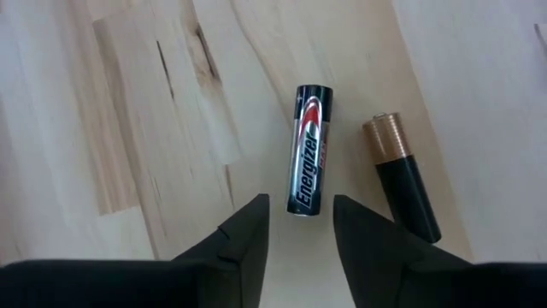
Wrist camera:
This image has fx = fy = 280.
<question>The Energizer battery near <314, 95> — how wide is it in reality? Tell me briefly.</question>
<answer>I'd put it at 0.013 m.</answer>
<question>How long does the Energizer battery near <314, 95> measure from end to end? Tell me briefly.</question>
<answer>close to 0.049 m</answer>
<question>Estimate the real-world distance between the Energizer battery near <314, 95> and the copper-and-black battery near <394, 159>. Tell me briefly.</question>
<answer>approx 0.037 m</answer>
